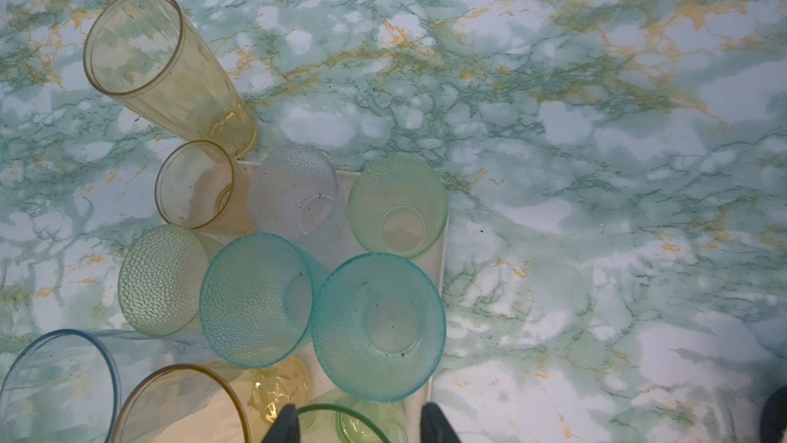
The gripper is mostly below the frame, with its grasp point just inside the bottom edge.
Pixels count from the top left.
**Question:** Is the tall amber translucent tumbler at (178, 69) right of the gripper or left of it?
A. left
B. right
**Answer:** A

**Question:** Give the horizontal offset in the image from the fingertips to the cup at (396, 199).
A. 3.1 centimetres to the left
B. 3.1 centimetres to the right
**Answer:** B

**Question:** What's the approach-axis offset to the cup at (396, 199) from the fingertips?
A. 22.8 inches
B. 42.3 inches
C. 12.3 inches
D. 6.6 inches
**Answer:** D

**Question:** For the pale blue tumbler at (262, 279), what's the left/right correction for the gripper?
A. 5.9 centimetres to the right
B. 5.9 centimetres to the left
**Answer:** B

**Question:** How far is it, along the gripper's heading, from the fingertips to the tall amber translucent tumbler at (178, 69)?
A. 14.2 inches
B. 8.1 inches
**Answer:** B

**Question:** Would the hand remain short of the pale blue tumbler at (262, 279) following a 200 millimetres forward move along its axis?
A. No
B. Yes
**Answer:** A

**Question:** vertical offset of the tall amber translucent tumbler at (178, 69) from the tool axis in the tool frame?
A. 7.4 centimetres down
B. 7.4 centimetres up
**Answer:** B

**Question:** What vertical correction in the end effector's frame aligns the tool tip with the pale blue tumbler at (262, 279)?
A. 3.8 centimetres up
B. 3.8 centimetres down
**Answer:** B

